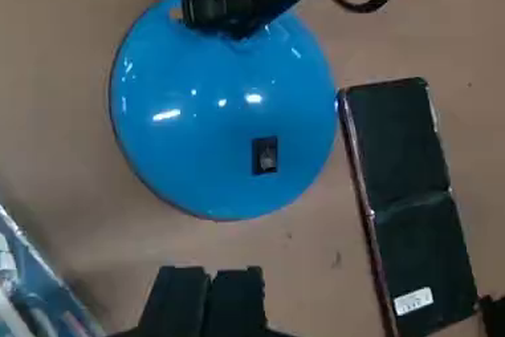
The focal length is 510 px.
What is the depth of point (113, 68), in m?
0.278
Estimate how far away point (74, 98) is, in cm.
27.1
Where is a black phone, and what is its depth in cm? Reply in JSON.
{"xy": [402, 182], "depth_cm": 34.2}
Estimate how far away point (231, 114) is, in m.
0.302
